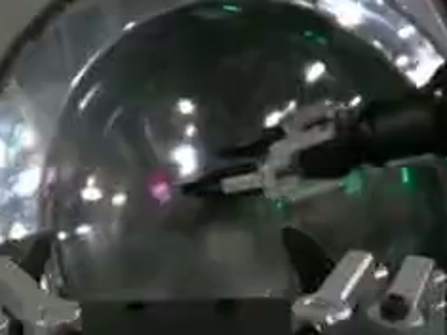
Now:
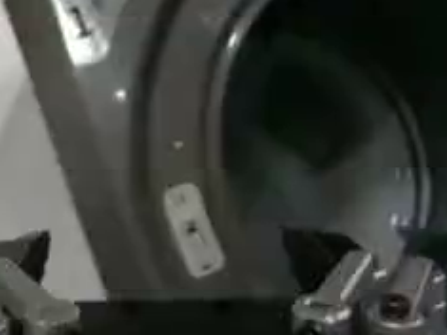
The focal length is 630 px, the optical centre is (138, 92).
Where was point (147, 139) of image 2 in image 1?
out of view
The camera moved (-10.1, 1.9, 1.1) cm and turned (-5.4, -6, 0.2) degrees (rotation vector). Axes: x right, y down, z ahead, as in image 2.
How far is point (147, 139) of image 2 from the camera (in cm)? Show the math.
In image 1: out of view, so can't triangulate
Depth by eye ≈ 56.4 cm
